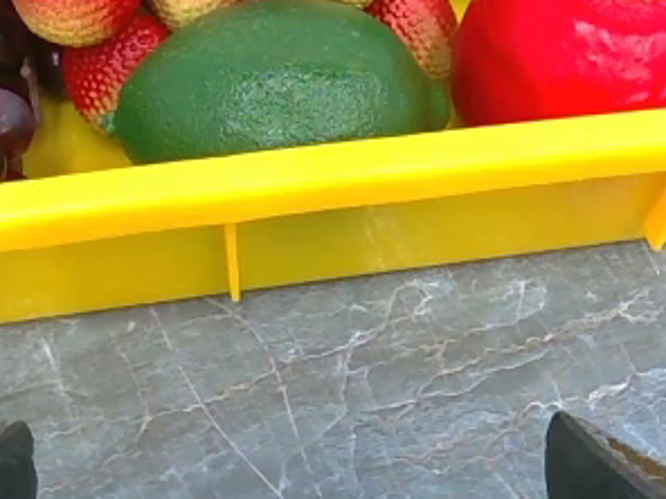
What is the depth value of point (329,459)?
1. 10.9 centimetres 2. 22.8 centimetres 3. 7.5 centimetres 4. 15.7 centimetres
2
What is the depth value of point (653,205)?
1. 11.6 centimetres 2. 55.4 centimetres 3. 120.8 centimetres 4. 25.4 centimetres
4
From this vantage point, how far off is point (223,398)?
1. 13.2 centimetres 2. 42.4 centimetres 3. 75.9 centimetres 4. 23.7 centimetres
4
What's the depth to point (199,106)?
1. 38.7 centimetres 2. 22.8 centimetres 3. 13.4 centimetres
2
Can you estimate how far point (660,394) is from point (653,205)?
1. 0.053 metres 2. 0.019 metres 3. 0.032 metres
1
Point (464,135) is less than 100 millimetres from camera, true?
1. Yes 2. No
2
